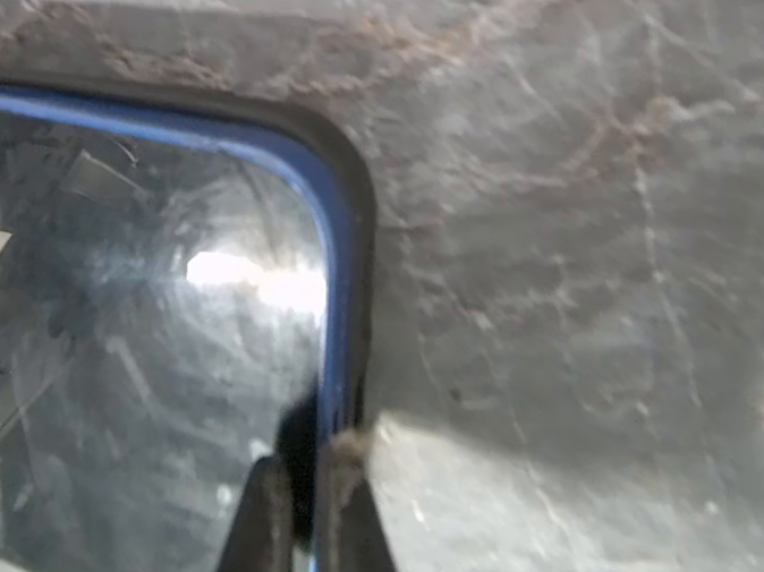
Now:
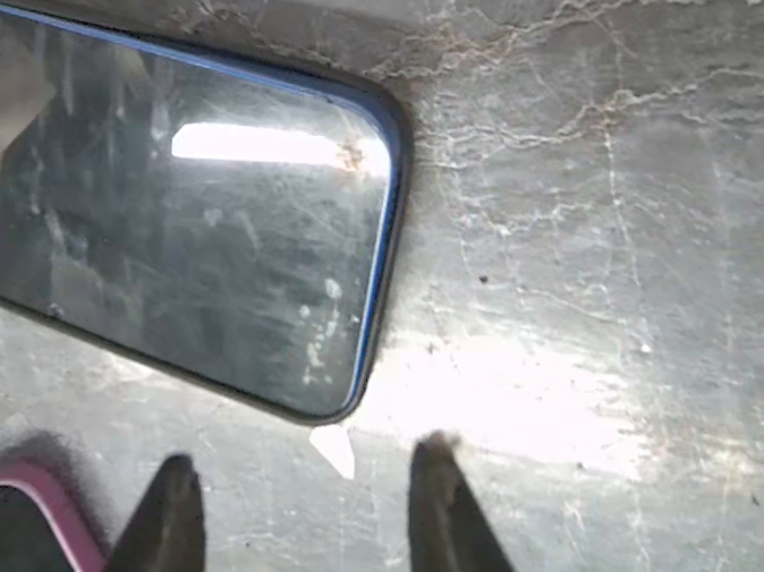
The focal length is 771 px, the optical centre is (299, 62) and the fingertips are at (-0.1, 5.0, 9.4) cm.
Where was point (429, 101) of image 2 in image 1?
[358, 127]
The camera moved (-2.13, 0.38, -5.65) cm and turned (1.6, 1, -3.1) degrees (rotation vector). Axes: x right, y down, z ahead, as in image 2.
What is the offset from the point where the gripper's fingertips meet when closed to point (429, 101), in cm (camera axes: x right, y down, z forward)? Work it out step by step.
Same point in image 1: (358, 127)
Lens distortion: small
Without the rotation = (358, 127) rotated by (-1.6, -1, 3.1) degrees = (340, 151)
Disparity in x = 340 - 429 = -89 px
Pixels from centre = 340 - 299 = 41 px
Depth = (focal length * move right - pixels from centre * move ahead) / disparity = (771 * (-2.13) - 41 * (-5.65)) / (-89) = (-1642.23 - (-231.65)) / (-89) = -1410.58 / (-89) = 15.8 cm
Right of the camera = (x - centre x) * depth / focal length = (429 - 299) * 15.8 / 771 = 2.7 cm
Down from the camera = (y - centre y) * depth / focal length = (101 - 62) * 15.8 / 771 = 0.8 cm
Offset = (right, down, depth) - fingertips = (2.7, 0.8, 15.8) - (-0.1, 5.0, 9.4) = (2.8, -4.2, 6.4) cm
Between the fingers? no
